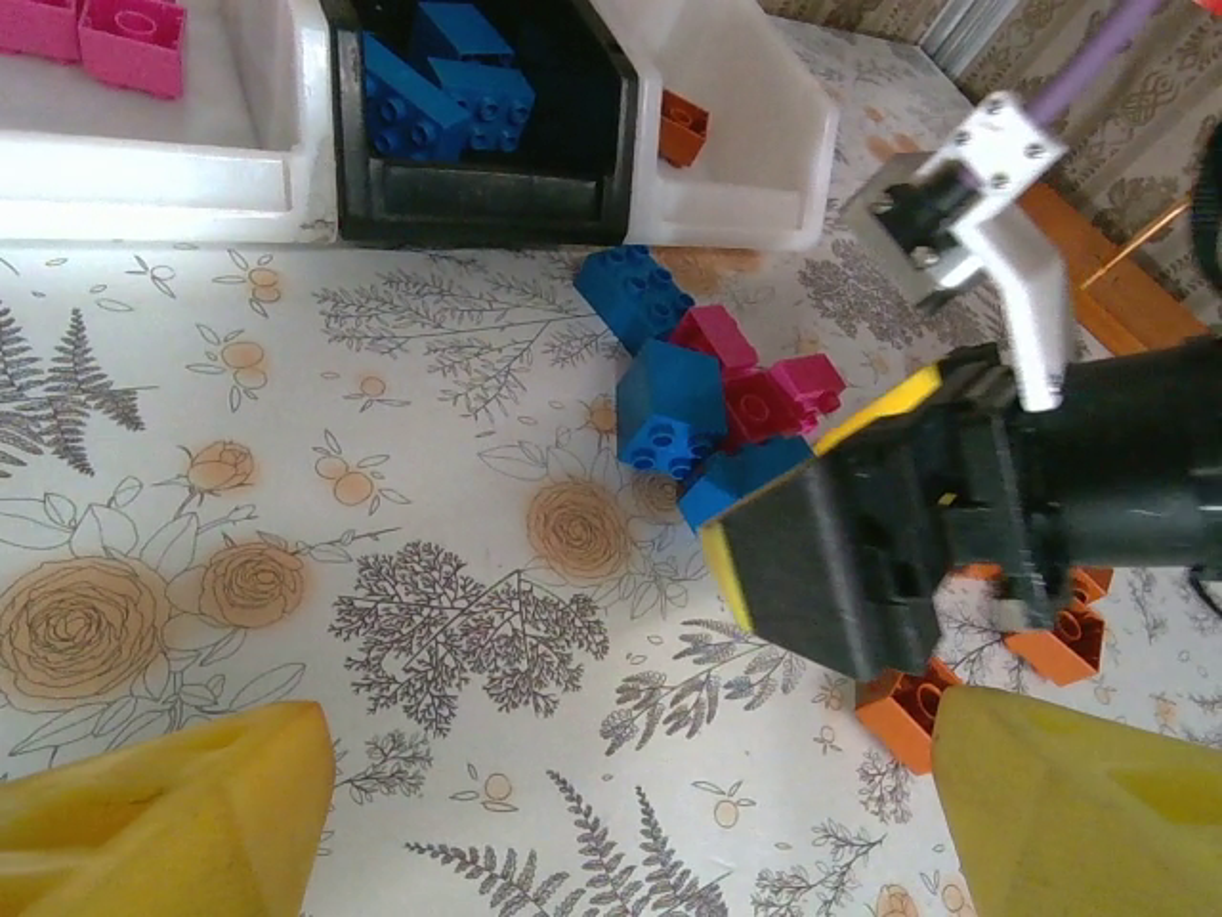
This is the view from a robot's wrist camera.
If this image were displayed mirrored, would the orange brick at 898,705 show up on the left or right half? left
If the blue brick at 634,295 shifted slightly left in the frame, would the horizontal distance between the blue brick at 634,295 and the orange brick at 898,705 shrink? no
